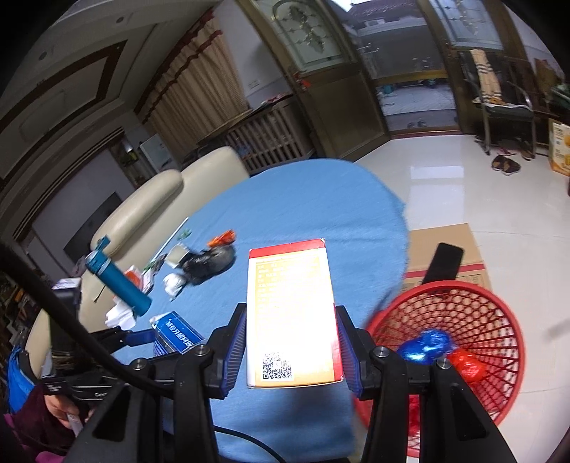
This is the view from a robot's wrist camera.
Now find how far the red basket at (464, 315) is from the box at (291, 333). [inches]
12.4
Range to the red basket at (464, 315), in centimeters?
25.0
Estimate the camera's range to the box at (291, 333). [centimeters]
10.4
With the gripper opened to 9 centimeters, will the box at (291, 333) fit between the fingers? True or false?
true
